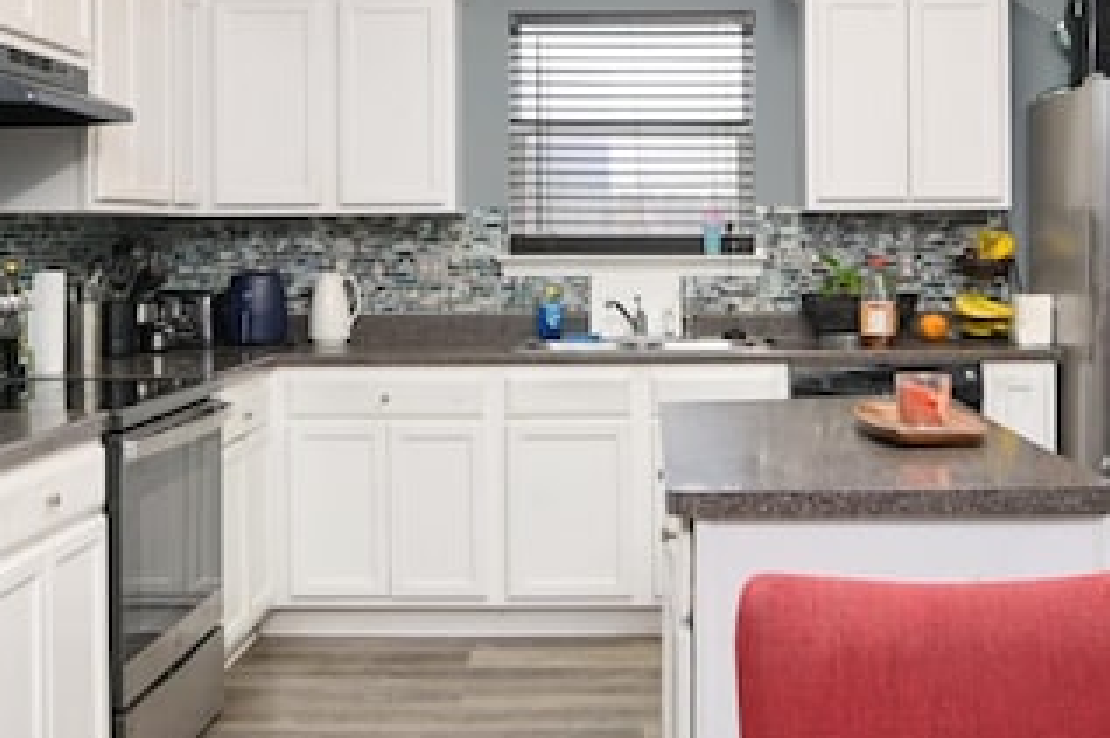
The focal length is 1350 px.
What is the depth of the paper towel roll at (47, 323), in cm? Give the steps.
Edges: (47, 269), (45, 379)
True size ≈ 29.8 cm
Size in pixels = √((47 - 45)² + (379 - 269)²) = 110 px
Distance from the camera = focal length · true size / size in pixels = 1350 · 29.8 / 110 = 365.7 cm
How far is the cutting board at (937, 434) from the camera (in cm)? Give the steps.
Edges: (854, 421), (988, 427)
True size ≈ 24.1 cm
Size in pixels = √((988 - 854)² + (427 - 421)²) = 134 px
Distance from the camera = focal length · true size / size in pixels = 1350 · 24.1 / 134 = 242.8 cm
